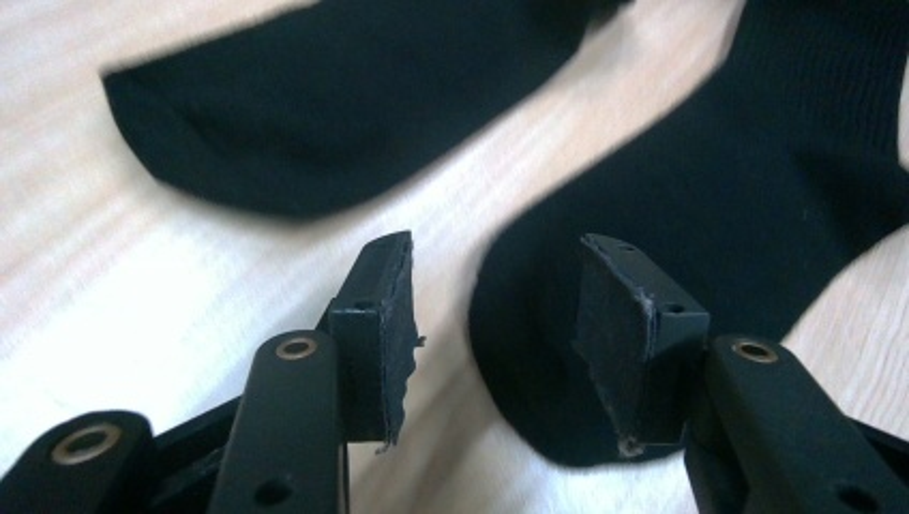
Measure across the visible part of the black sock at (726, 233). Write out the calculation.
Physical size ≈ 7.7 cm
Endpoints: (639, 140), (801, 312)
Size in the image = sqrt((801 - 639)^2 + (312 - 140)^2) = 236 px
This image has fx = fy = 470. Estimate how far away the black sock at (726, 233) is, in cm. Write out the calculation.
Depth = focal length * physical size / size in the image = 470 * 7.7 / 236 = 15.3 cm
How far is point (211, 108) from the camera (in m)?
0.131
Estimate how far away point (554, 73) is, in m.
0.175
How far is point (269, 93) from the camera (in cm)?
13.8
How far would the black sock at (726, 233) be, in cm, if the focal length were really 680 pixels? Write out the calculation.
Depth = focal length * physical size / size in the image = 680 * 7.7 / 236 = 22.2 cm
